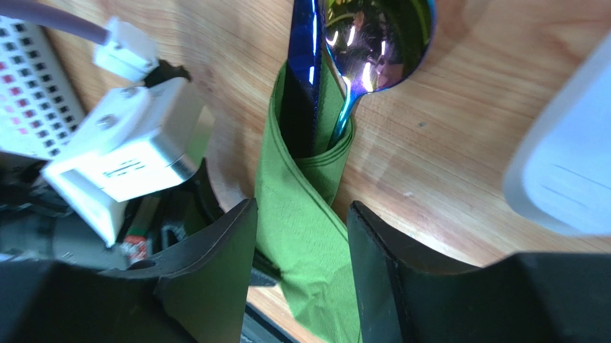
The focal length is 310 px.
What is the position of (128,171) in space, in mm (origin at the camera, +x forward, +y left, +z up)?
(114, 65, 0)

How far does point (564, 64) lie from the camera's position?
3.54 inches

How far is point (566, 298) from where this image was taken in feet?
0.102

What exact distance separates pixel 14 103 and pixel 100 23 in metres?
0.110

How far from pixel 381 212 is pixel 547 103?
0.289 ft

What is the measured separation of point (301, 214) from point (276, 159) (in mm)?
37

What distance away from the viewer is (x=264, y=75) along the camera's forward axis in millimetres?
158

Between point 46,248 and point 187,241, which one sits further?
point 46,248

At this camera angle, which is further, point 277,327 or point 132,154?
point 277,327

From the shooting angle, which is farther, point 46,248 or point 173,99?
point 46,248

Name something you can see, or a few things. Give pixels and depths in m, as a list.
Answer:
- utensils (307, 72): 0.134 m

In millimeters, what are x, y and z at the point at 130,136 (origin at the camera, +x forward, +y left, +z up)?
(107, 60, 12)

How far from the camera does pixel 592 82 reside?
0.255 ft

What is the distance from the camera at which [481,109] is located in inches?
4.30

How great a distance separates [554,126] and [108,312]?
11.1 centimetres

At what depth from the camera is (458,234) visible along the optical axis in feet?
0.474

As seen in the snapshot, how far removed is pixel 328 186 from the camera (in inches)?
6.49

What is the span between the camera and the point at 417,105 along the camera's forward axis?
0.122 metres
